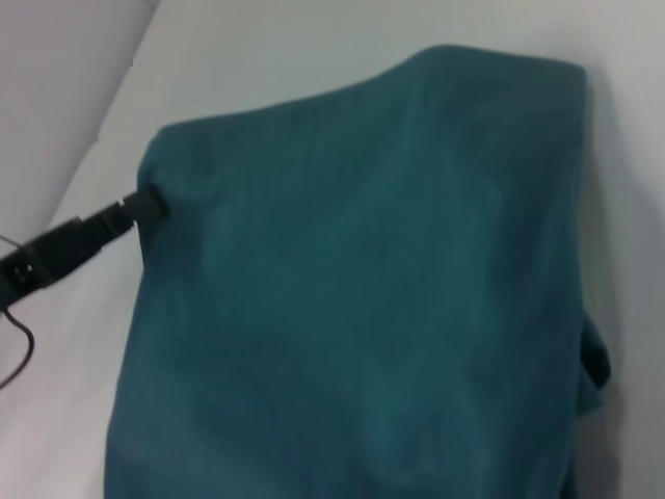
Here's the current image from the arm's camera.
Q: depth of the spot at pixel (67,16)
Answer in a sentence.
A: From the viewpoint of this photo, the spot at pixel (67,16) is 82.4 centimetres away.
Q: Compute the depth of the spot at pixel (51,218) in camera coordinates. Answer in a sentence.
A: In this image, the depth of the spot at pixel (51,218) is roughly 81.2 centimetres.
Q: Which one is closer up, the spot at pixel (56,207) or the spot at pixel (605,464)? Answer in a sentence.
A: Of the spot at pixel (56,207) and the spot at pixel (605,464), the shallower in depth is the spot at pixel (605,464).
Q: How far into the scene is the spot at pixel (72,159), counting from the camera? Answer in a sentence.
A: The distance between the camera and the spot at pixel (72,159) comes out to 83.0 centimetres.
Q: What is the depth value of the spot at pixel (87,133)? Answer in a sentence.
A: The estimated depth of the spot at pixel (87,133) from the camera is 84.3 centimetres.
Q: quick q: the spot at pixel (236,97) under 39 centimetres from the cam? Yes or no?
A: No
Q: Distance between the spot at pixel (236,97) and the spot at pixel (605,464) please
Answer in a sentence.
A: The vector from the spot at pixel (236,97) to the spot at pixel (605,464) has a length of 44.2 centimetres.
